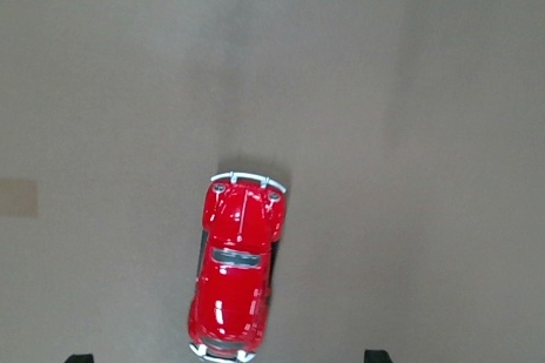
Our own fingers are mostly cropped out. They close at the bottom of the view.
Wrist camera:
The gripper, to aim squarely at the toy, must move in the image up.
